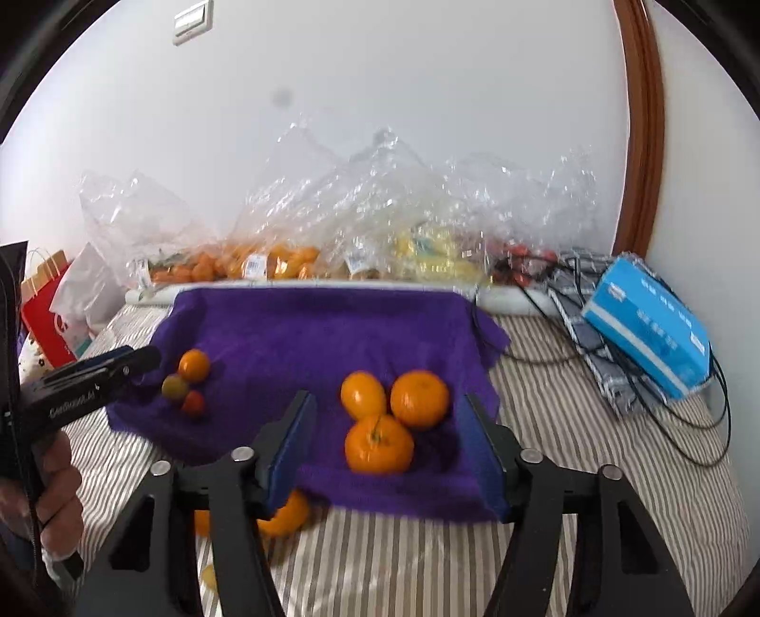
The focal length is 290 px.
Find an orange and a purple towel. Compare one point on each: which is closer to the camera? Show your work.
Orange: at (418, 393), depth ≈ 19.7 cm
Purple towel: at (270, 343), depth ≈ 29.3 cm
Compare the depths: 19.7 < 29.3
Answer: orange
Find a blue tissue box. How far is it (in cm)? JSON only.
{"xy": [631, 309], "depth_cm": 20.5}
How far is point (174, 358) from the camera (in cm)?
26.3
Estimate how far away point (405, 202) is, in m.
0.36
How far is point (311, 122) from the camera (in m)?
0.36
